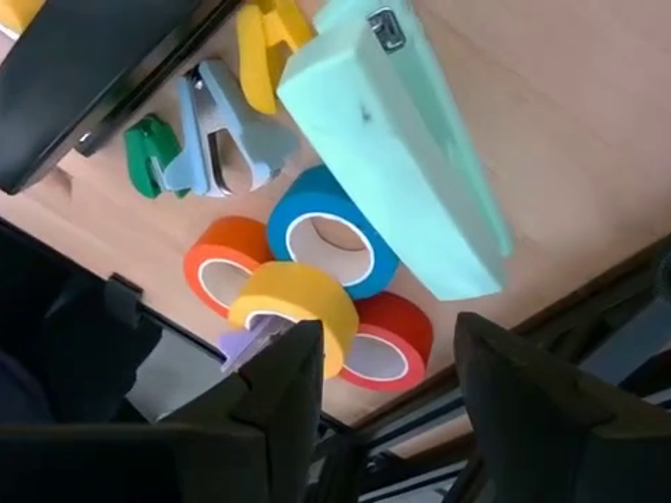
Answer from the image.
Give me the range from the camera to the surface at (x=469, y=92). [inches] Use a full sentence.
From the lens, the surface at (x=469, y=92) is about 6.5 in away.
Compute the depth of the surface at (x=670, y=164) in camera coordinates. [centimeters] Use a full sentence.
The camera sees the surface at (x=670, y=164) at a depth of 15.6 cm.
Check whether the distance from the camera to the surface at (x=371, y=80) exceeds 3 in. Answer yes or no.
Yes
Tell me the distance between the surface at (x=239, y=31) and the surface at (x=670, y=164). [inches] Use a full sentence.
The surface at (x=239, y=31) and the surface at (x=670, y=164) are 6.2 in apart.
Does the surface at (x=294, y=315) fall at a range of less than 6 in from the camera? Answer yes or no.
No
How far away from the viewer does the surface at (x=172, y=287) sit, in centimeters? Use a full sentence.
The estimated depth of the surface at (x=172, y=287) from the camera is 31.5 cm.
